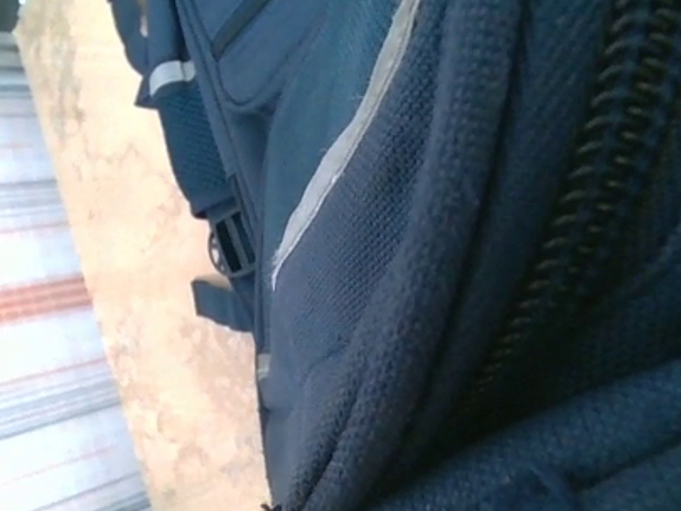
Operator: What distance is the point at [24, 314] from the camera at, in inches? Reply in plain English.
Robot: The distance from the camera to the point at [24, 314] is 23.9 in.
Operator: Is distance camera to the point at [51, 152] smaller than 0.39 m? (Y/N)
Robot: N
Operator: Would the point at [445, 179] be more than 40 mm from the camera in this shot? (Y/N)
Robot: Y
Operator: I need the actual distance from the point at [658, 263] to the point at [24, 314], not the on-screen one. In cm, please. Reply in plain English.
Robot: Between the point at [658, 263] and the point at [24, 314], the distance is 63.2 cm.
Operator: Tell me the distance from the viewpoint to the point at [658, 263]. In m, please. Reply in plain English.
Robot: The distance between the lens and the point at [658, 263] is 0.067 m.
